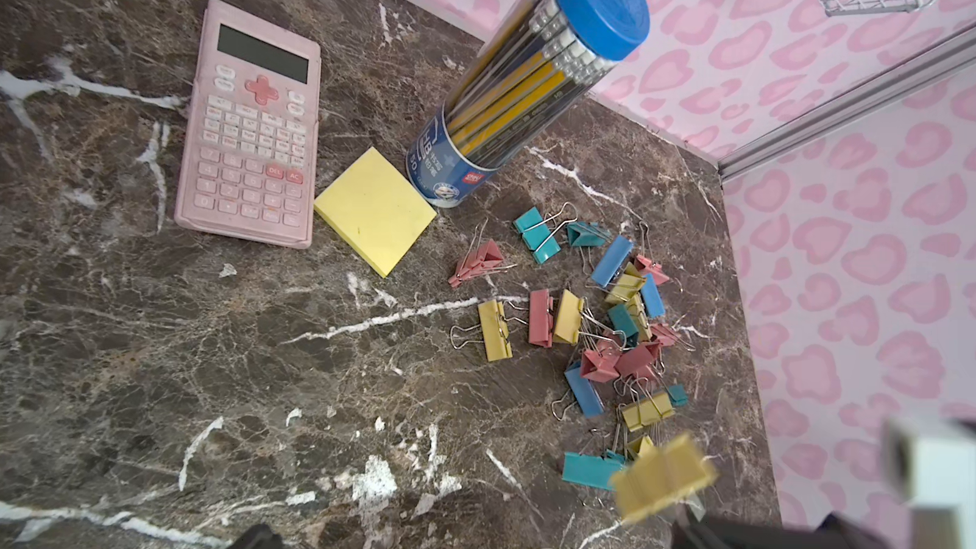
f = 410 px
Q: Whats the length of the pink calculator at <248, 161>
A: 6.4 inches
